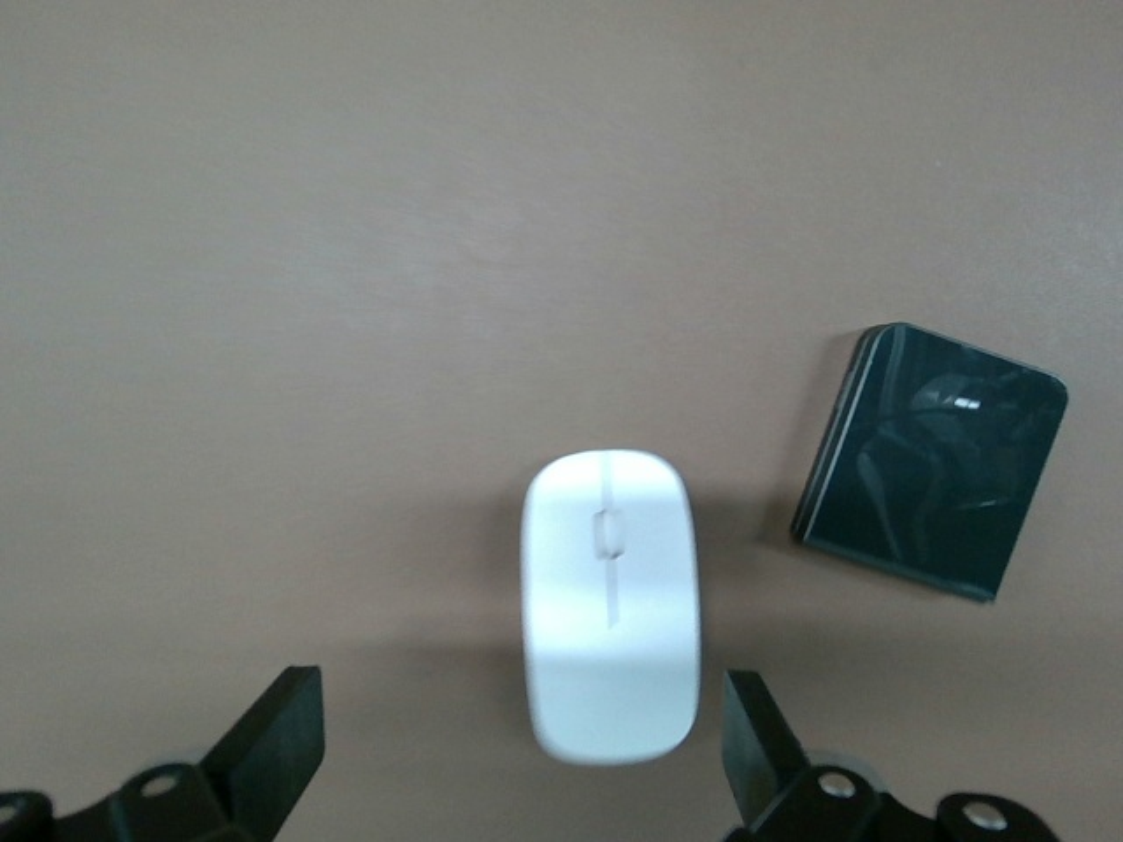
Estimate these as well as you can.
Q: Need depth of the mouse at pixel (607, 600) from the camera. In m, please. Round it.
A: 0.23
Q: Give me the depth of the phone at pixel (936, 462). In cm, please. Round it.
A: 23
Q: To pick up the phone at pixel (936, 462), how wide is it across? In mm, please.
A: 74
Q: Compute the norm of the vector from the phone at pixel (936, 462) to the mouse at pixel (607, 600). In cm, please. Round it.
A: 12
